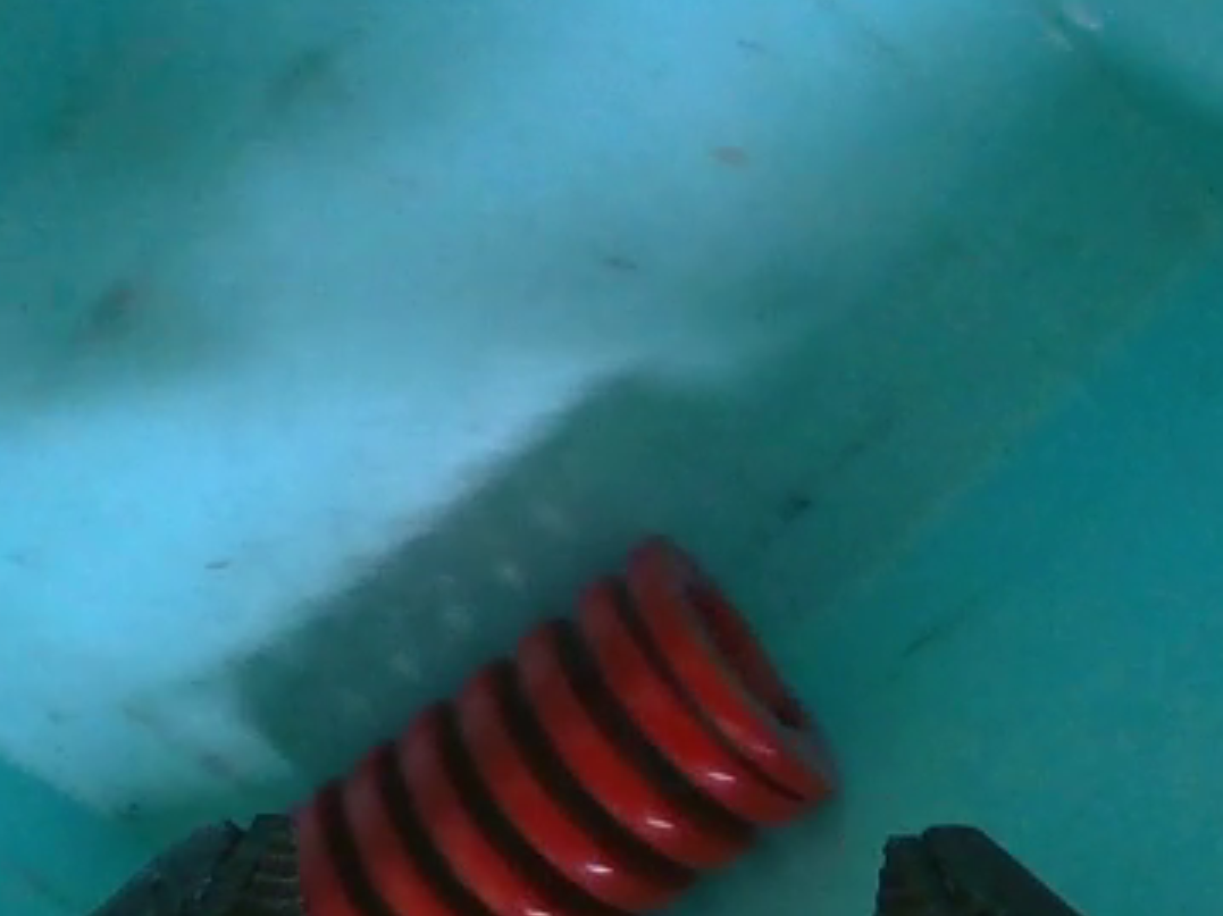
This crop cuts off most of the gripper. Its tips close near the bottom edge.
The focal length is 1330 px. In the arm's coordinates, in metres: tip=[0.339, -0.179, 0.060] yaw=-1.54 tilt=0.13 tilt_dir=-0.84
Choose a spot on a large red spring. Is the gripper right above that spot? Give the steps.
Large red spring: pixel (614, 757)
Where the gripper would land: (577, 715)
Offset right in the image ≈ 0.004 m
Offset up in the image ≈ -0.002 m
Image right, in the arm's axes = (cos(yaw), sin(yaw)) = (cos(-1.54), sin(-1.54)) = (0.031, -1.000)
Image up, in the arm's axes = (-sin(yaw), cos(yaw)) = (1.000, 0.031)
Move = offset right × image right + offset up × image up = 0.004 × (0.031, -1.000) + (-0.002) × (1.000, 0.031) = (-0.002, -0.004) m
New position = tip + move = (0.339, -0.179) + (-0.002, -0.004) = (0.337, -0.183) m
Distance to move = √((-0.002)² + (-0.004)²) = 0.004 m
Lined up (within 0.02 m)? 0.004 < 0.02, so yes
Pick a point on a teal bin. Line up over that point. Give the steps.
Teal bin: pixel (311, 120)
Where the gripper would land: (577, 715)
Offset right in the image ≈ -0.021 m
Offset up in the image ≈ 0.051 m
Image right, in the arm's axes = (cos(yaw), sin(yaw)) = (cos(-1.54), sin(-1.54)) = (0.031, -1.000)
Image up, in the arm's axes = (-sin(yaw), cos(yaw)) = (1.000, 0.031)
Move = offset right × image right + offset up × image up = -0.021 × (0.031, -1.000) + 0.051 × (1.000, 0.031) = (0.050, 0.023) m
New position = tip + move = (0.339, -0.179) + (0.050, 0.023) = (0.389, -0.156) m
Distance to move = √(0.050² + 0.023²) = 0.055 m
Lined up to begin with (within 0.02 m)? 0.055 ≥ 0.02, so no
